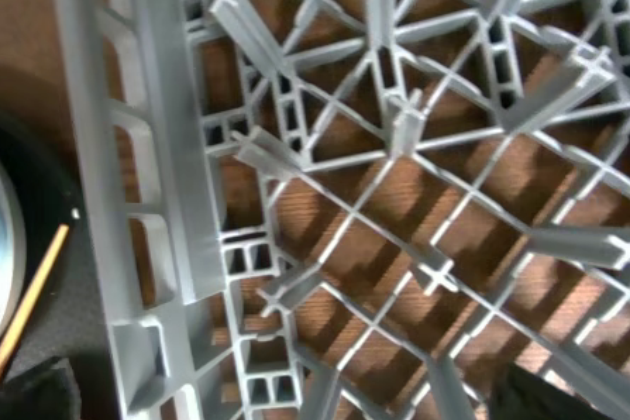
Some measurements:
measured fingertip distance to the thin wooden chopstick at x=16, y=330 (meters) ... 0.249
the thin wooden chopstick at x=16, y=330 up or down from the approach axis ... down
